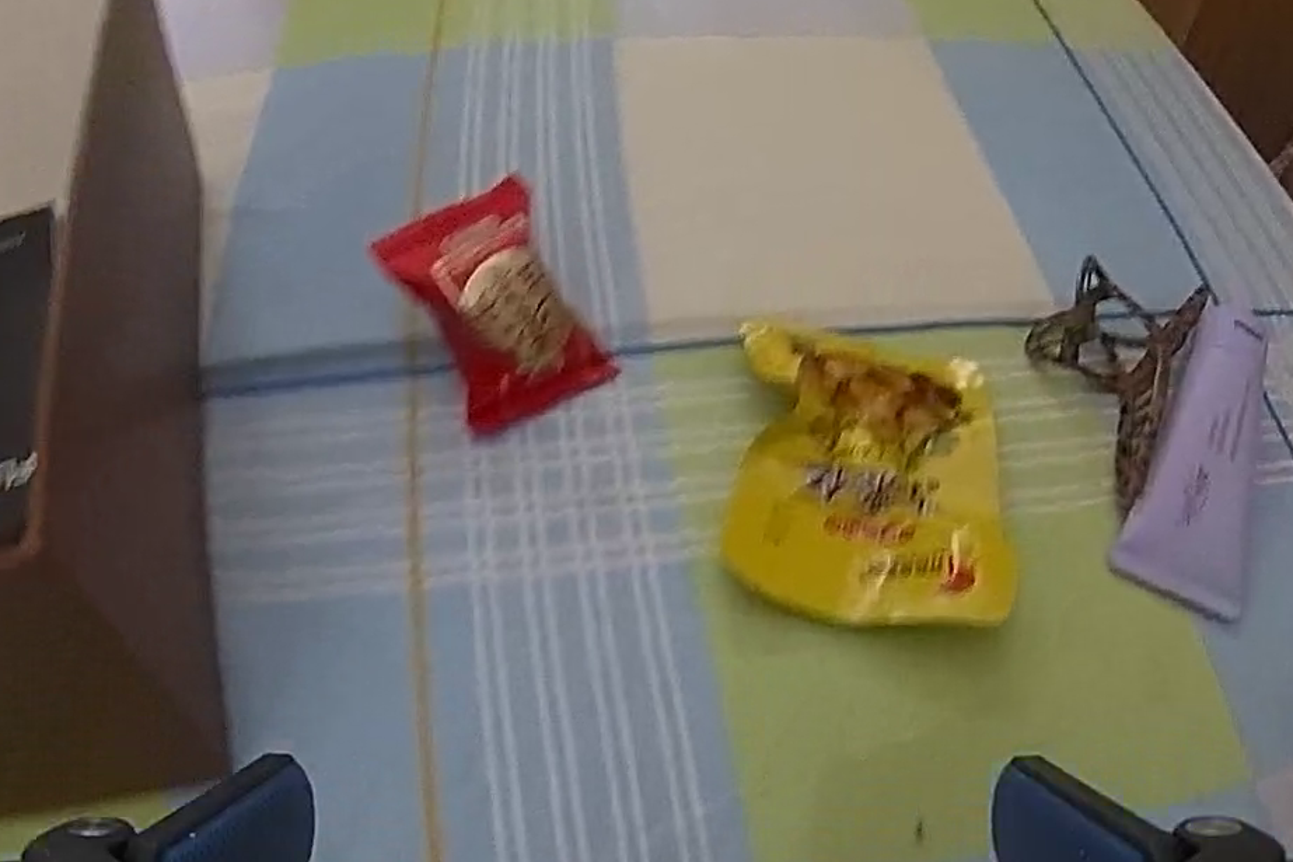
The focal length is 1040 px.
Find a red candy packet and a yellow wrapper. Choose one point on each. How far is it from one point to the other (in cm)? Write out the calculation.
Red candy packet: at (468, 260), depth ≈ 29.1 cm
Yellow wrapper: at (866, 506), depth ≈ 28.1 cm
Difference across the image ≈ 13.2 cm
Depth difference = 29.1 - 28.1 = 1.0 cm
Distance = √(difference across the image² + depth difference²) = √(13.2² + 1.0²) = 13.2 cm
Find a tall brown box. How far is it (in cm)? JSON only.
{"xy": [48, 670], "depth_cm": 17.0}
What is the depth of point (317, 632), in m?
0.264
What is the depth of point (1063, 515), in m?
0.299
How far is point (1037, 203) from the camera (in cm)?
37.6
